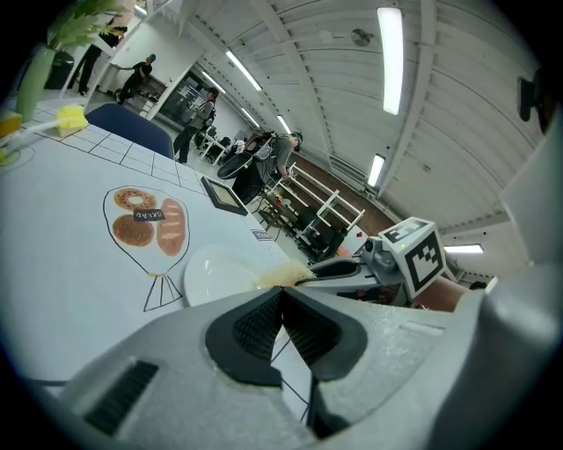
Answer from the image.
Prompt: Compared with the surface at (372, 234), is the surface at (382, 152) farther from the camera?
A) Yes
B) No
Response: B

Prompt: Find the distance between the surface at (366, 246) and the surface at (388, 293).
A) 201 mm
B) 75 mm
C) 123 mm
D) 330 mm
Response: B

Prompt: I'd like to know the distance between the surface at (397, 295) and the surface at (198, 262).
A) 152 mm
B) 98 mm
C) 370 mm
D) 238 mm
Response: D

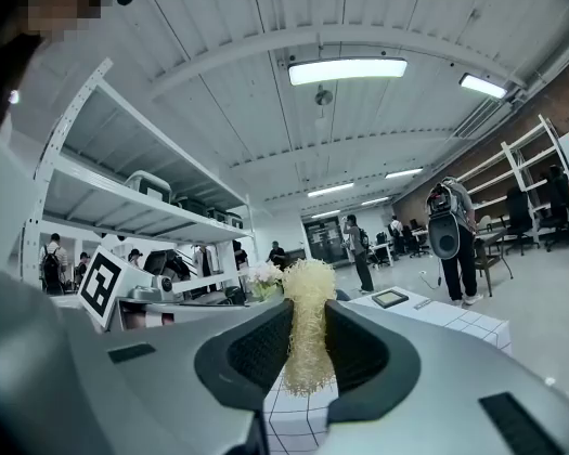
Prompt: Compared with the surface at (332, 215), is the surface at (310, 83) farther from the camera?
A) Yes
B) No
Response: B

Prompt: Find the distance between the surface at (310, 83) and the surface at (391, 102).
A) 914 mm
B) 1383 mm
C) 604 mm
Response: B

Prompt: I'd like to know the distance between the surface at (324, 148) and the surface at (375, 88).
A) 2335 mm
B) 1363 mm
Response: B

